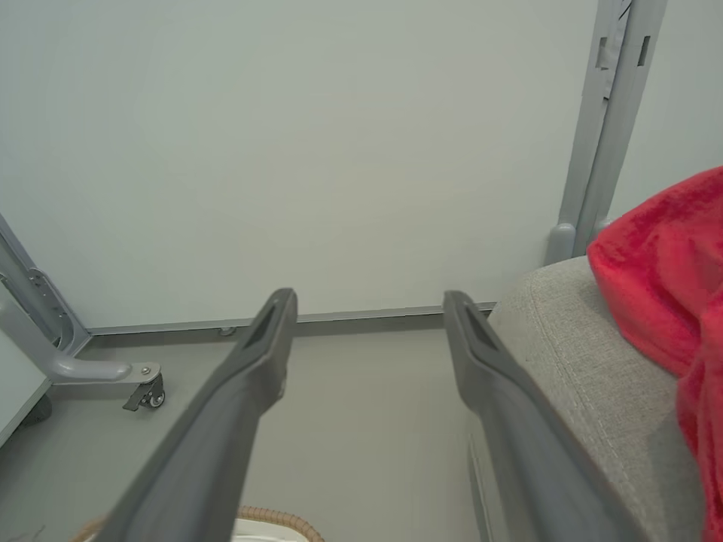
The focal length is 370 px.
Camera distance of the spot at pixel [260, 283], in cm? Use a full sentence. The distance between the lens and the spot at pixel [260, 283] is 69.3 centimeters.
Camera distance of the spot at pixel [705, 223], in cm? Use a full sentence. The distance between the lens and the spot at pixel [705, 223] is 22.7 centimeters.
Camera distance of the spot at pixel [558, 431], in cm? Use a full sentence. The distance between the lens and the spot at pixel [558, 431] is 6.4 centimeters.
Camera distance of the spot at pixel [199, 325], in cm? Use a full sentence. The distance between the lens and the spot at pixel [199, 325] is 76.1 centimeters.
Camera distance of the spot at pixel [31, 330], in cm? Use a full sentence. The distance between the lens and the spot at pixel [31, 330] is 61.1 centimeters.
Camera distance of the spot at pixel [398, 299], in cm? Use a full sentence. The distance between the lens and the spot at pixel [398, 299] is 70.6 centimeters.
